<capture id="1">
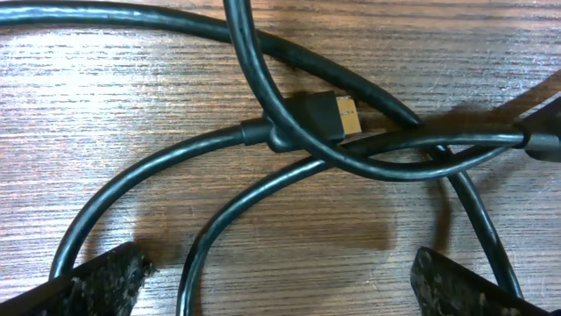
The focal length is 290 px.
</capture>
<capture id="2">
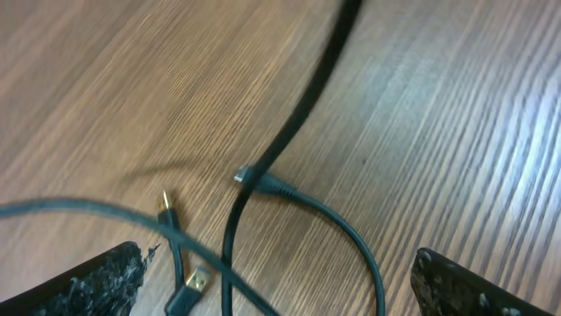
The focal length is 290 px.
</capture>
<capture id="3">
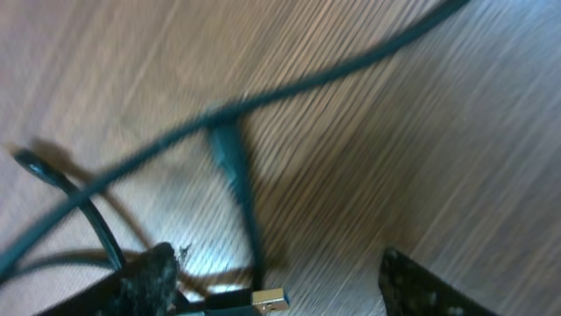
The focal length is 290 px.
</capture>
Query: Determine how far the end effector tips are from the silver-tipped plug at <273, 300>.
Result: Distance is 31 millimetres.
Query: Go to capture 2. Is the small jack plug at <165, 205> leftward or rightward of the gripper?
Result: Going by the photo, left.
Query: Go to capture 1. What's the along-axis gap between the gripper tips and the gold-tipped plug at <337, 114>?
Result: 8 millimetres along the approach axis.
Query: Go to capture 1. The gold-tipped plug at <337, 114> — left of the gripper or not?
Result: No.
